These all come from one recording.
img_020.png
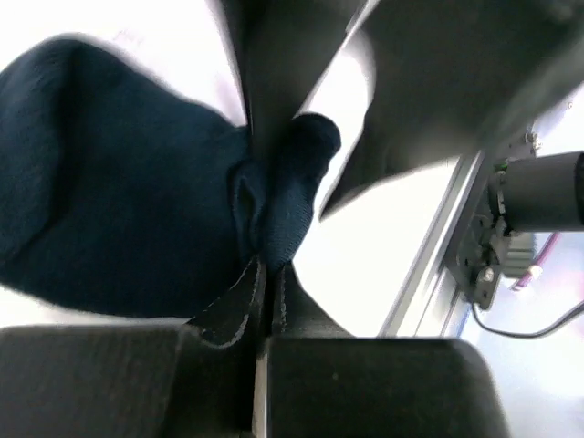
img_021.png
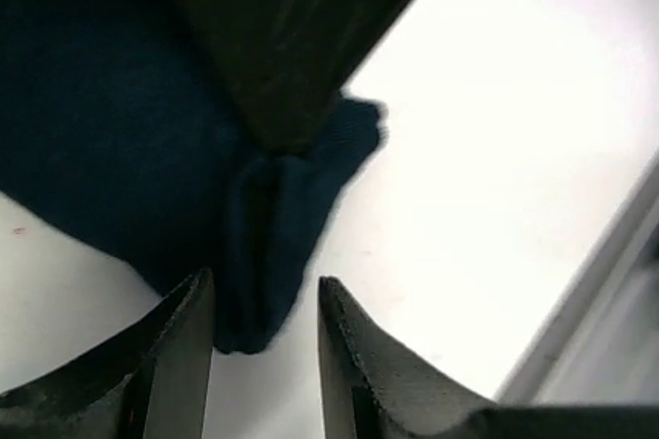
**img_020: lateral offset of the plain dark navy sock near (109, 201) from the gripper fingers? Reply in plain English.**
The horizontal offset in the image from the tool tip to the plain dark navy sock near (109, 201) is 55 mm left.

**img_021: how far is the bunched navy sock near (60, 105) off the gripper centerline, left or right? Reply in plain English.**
The left/right displacement of the bunched navy sock near (60, 105) relative to the tool tip is 57 mm left.

